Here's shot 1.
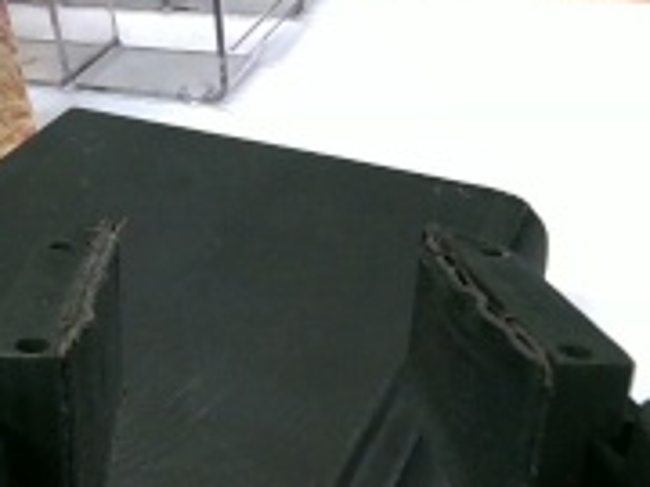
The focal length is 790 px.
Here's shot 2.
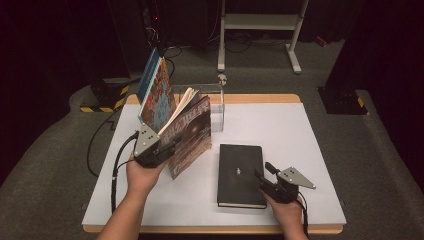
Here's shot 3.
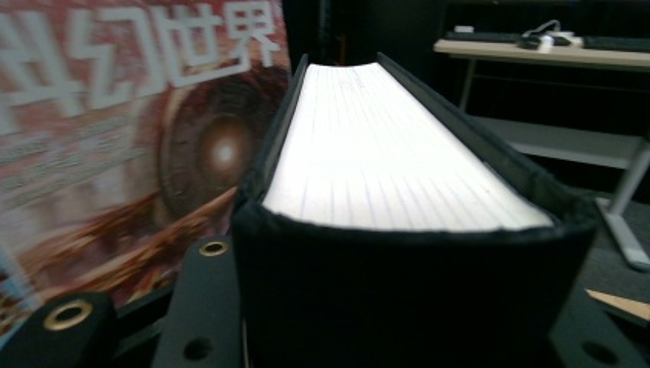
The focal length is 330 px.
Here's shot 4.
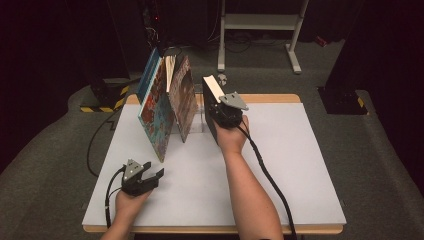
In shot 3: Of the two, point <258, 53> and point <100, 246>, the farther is point <258, 53>.
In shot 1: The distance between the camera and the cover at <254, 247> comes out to 18.9 cm.
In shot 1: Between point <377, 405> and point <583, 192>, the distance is 15.1 cm.
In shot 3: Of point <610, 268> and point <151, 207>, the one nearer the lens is point <151, 207>.
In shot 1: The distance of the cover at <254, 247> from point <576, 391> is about 12.1 cm.
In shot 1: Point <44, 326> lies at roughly 7.4 cm from the camera.
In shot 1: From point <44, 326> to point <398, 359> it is 9.8 cm.
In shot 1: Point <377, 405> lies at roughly 15.0 cm from the camera.
